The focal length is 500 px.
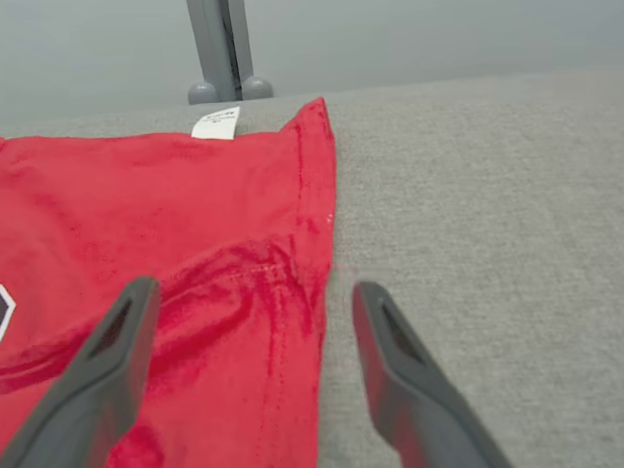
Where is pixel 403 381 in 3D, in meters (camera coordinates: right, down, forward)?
(0.015, 0.024, 0.082)

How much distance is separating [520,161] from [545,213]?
4.1 cm

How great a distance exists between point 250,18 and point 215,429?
535 millimetres

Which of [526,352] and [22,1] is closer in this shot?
[526,352]

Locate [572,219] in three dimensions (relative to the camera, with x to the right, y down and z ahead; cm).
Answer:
(11.2, -0.6, 22.6)

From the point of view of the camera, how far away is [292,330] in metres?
0.175

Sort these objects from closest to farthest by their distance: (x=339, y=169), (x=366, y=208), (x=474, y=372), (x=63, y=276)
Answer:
(x=474, y=372) < (x=63, y=276) < (x=366, y=208) < (x=339, y=169)

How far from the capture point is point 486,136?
28.2cm

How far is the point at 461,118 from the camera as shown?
30.0 cm

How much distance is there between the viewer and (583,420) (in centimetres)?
15.8

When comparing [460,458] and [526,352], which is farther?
[526,352]

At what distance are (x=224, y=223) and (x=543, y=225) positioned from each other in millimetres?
141

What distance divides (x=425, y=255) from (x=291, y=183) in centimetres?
7.6

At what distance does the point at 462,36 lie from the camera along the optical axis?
599mm

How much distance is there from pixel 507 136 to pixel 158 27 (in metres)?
0.455

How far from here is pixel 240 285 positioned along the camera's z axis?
184 mm

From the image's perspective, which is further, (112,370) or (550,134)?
(550,134)

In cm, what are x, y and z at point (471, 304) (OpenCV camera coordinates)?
(6.0, 2.7, 19.3)

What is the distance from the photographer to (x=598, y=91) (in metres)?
0.315

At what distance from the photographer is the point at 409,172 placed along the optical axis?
0.257 meters

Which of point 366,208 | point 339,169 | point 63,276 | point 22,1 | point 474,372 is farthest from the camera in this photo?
point 22,1

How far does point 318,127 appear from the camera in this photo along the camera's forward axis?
27.3 centimetres

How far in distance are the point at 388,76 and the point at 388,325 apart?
57.9 cm
